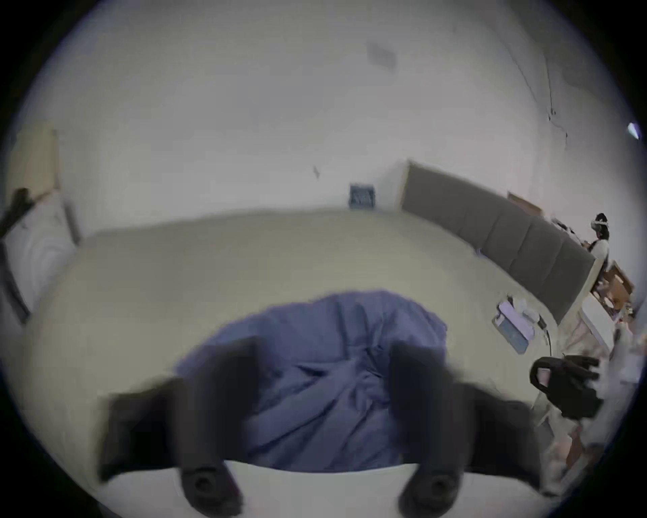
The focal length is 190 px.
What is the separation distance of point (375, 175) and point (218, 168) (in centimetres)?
89.4

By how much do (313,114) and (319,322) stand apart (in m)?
0.960

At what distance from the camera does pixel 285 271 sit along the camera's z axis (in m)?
0.504

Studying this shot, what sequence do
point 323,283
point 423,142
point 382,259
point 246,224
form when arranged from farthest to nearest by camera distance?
point 423,142 → point 246,224 → point 382,259 → point 323,283

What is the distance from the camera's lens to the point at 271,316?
1.100 feet

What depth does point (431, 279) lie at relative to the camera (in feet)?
1.738

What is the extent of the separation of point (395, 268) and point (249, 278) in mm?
426

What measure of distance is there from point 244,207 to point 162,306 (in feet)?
2.279

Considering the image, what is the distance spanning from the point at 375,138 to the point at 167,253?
3.858ft

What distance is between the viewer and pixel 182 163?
67.5cm

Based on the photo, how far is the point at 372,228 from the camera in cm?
82.3

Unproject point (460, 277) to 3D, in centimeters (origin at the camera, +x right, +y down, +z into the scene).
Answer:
(46.5, 6.0, 54.5)

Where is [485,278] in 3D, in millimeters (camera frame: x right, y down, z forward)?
(595, 68, 538)

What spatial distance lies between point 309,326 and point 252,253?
33.7 centimetres

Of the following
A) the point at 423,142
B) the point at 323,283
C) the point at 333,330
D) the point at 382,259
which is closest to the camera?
the point at 333,330

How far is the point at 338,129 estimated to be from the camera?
2.858 ft

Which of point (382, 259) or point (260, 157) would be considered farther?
point (260, 157)

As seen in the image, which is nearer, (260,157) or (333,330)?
(333,330)

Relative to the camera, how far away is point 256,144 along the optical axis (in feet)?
2.541

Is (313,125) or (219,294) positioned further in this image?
(313,125)

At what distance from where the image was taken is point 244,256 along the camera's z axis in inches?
21.36

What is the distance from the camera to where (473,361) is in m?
0.293

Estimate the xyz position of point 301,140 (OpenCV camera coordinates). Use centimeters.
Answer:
(-11.1, -60.2, 84.4)
